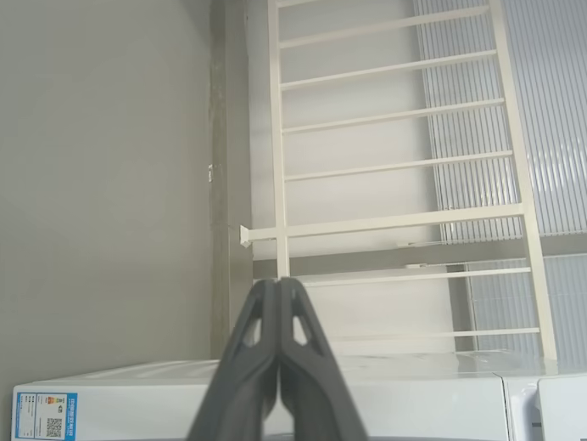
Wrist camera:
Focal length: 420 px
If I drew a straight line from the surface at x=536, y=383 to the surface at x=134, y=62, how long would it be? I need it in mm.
Approximately 1013 mm
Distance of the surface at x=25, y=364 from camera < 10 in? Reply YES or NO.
NO
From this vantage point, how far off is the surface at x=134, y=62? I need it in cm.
Approximately 99.9 cm
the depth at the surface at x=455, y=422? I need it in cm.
Approximately 43.7 cm
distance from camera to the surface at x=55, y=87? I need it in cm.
Approximately 73.0 cm
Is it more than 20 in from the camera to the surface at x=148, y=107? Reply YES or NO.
YES
